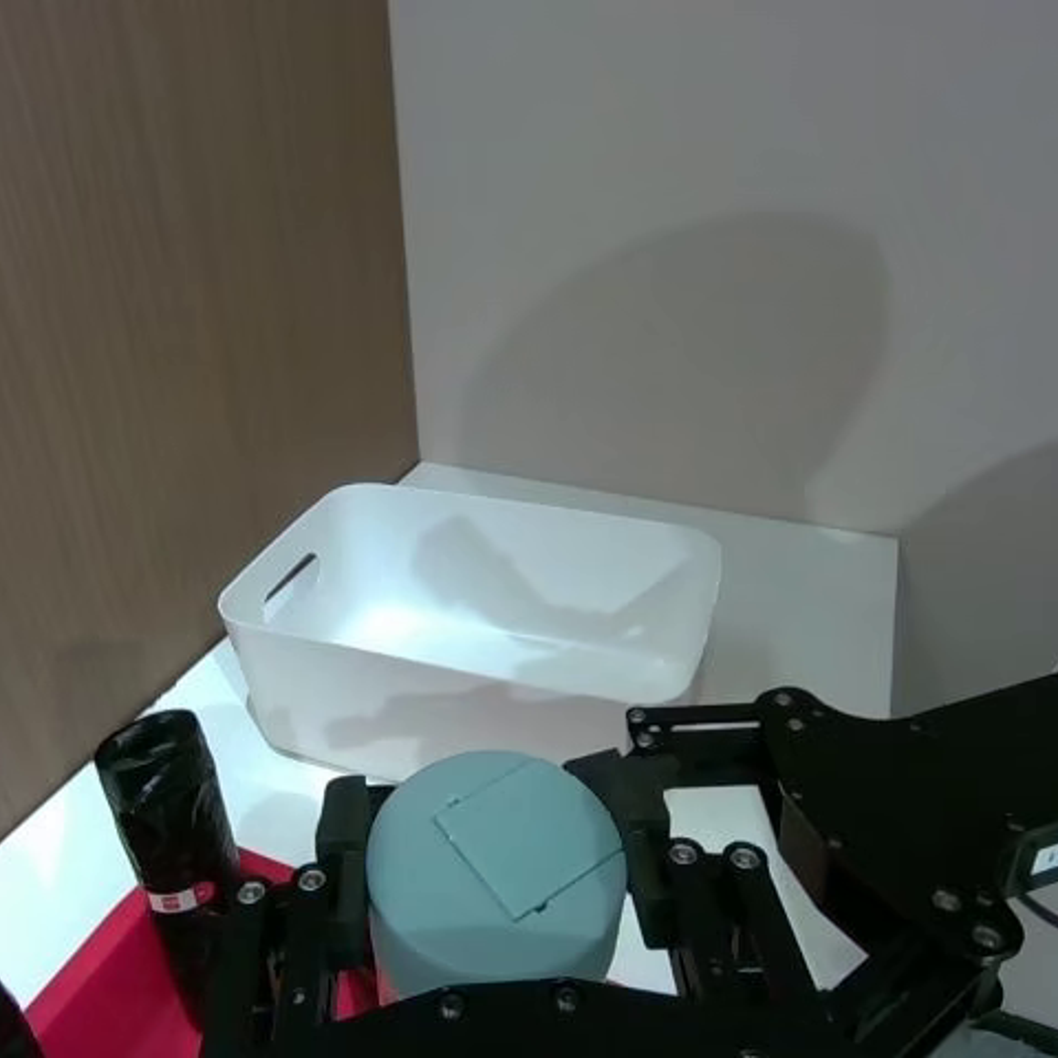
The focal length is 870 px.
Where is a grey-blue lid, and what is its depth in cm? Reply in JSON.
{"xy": [492, 851], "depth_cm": 16.8}
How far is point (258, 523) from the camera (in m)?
0.722
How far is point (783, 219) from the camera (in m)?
0.697
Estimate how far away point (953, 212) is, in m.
0.643
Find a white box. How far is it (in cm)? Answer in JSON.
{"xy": [298, 591], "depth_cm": 64.5}
